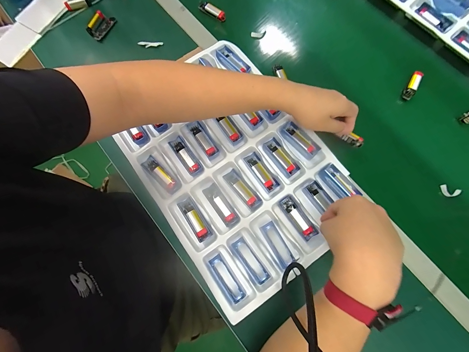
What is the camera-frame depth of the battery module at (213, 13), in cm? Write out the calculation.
Edge pixels: (199, 4), (225, 18)
Physical size across the line of sight ≈ 6.8 cm
Size in the image = sqrt((225 - 199)^2 + (18 - 4)^2) = 30 px
Focal length ≈ 220 px
Distance from the camera = focal length * physical size / size in the image = 220 * 6.8 / 30 = 49.9 cm
